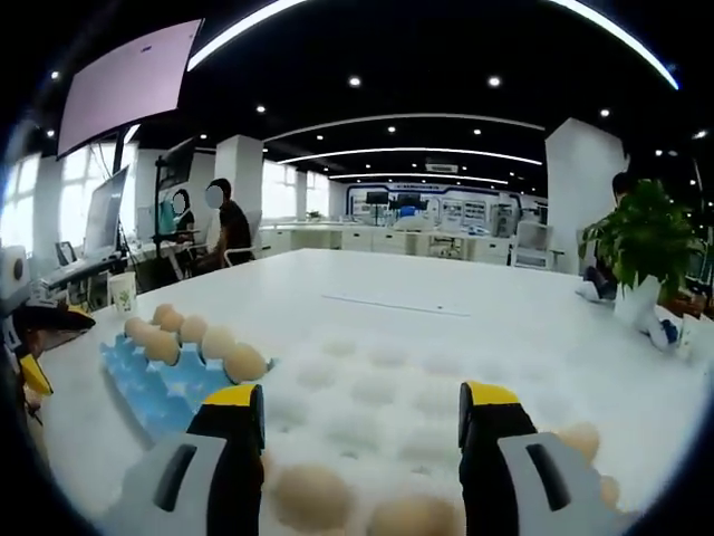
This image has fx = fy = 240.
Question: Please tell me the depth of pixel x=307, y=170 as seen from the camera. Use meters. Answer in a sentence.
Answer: I'd estimate 5.53 m.

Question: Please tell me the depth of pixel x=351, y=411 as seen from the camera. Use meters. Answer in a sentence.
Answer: I'd estimate 0.15 m.

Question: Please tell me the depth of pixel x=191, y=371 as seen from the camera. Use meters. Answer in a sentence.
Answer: I'd estimate 0.17 m.

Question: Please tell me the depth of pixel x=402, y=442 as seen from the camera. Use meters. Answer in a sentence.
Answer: I'd estimate 0.12 m.

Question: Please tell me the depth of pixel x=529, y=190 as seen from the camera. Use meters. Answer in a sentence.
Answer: I'd estimate 4.52 m.

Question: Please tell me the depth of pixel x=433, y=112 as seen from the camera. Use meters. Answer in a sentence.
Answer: I'd estimate 3.11 m.

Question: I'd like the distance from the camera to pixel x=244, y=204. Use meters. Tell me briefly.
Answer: 3.95 m.

